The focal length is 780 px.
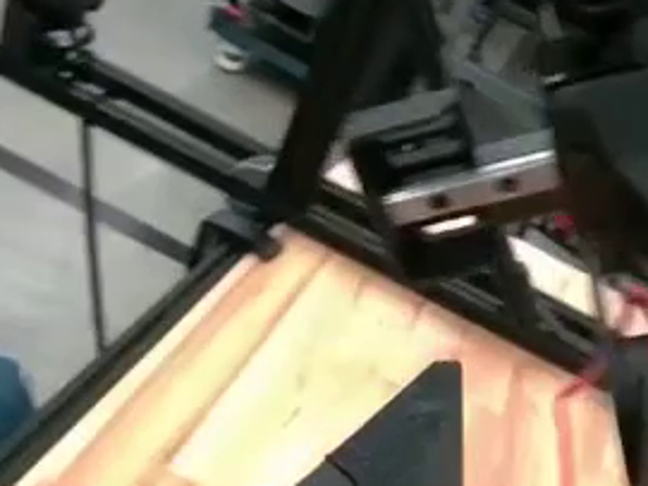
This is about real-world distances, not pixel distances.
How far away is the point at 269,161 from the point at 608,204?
1.627 feet

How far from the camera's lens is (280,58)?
2.597 m

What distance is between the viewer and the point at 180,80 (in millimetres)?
2454

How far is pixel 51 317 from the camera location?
1.573 m

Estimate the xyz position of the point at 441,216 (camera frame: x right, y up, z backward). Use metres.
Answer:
(0.035, 0.008, -0.225)

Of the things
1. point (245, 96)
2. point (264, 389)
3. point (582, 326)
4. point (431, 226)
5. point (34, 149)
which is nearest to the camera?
point (431, 226)

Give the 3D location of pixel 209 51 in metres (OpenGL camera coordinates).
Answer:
(-0.356, 0.625, -2.677)

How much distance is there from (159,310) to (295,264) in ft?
0.421

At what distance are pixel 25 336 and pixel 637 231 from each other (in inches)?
57.84

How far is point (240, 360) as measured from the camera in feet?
1.718

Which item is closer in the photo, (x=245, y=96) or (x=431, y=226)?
(x=431, y=226)

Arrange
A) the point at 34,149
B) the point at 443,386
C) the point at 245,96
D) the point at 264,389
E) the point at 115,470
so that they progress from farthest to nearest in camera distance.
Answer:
the point at 245,96 → the point at 34,149 → the point at 264,389 → the point at 115,470 → the point at 443,386

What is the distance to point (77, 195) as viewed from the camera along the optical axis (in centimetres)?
189.6

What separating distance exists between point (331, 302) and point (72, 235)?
1284mm

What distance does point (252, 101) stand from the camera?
8.216ft

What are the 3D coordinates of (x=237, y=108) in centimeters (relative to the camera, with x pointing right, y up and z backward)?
(-24.1, 39.9, -242.9)

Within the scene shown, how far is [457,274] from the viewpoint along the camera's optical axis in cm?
23.6

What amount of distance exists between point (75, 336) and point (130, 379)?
1128mm

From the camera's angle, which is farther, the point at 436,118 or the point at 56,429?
the point at 56,429

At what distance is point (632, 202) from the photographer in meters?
0.177

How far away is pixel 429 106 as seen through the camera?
208 mm

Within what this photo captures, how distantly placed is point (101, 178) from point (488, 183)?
6.058 ft

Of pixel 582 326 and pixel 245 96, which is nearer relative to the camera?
pixel 582 326
